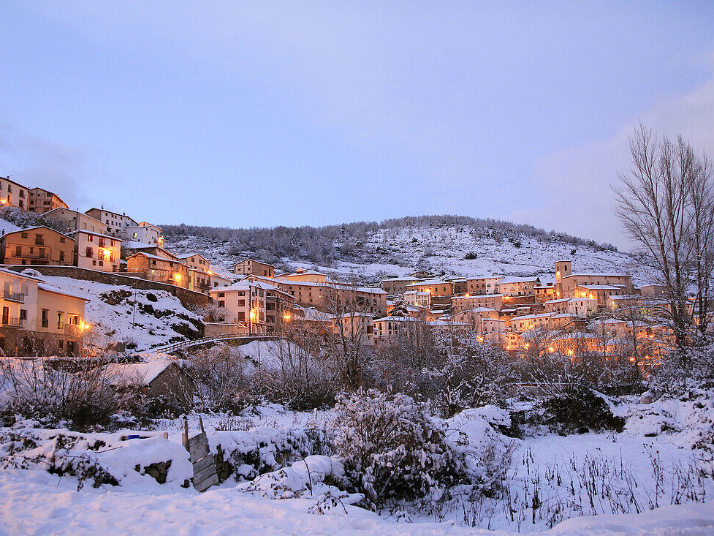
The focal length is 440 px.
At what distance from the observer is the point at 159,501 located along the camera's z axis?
22.0 feet

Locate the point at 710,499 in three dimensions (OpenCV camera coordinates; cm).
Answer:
(647, 423, 822)

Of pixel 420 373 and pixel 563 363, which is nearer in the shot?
pixel 563 363

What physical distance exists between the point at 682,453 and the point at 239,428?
43.1ft

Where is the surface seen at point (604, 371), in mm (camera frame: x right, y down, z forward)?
(15148, 6386, 27484)

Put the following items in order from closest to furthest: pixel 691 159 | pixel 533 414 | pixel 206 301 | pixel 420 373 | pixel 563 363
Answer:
pixel 533 414, pixel 691 159, pixel 563 363, pixel 420 373, pixel 206 301

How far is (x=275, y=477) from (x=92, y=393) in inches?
432

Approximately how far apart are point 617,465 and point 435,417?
569 cm

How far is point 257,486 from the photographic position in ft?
24.9

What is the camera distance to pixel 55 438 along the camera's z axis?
28.7 ft

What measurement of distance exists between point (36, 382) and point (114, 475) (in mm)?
9314

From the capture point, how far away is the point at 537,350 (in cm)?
3703

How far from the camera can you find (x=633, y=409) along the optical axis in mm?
16040

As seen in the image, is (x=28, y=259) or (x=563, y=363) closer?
(x=563, y=363)

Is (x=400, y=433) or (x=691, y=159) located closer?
(x=400, y=433)

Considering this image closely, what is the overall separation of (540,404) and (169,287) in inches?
1842

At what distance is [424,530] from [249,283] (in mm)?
59945

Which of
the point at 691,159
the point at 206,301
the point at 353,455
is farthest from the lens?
the point at 206,301

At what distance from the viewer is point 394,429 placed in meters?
9.49

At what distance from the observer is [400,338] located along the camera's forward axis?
3705 cm

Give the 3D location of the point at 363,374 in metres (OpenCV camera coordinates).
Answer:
(0.48, 7.97, 33.32)

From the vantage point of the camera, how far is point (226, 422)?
16.9 meters

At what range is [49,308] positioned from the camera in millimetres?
35672
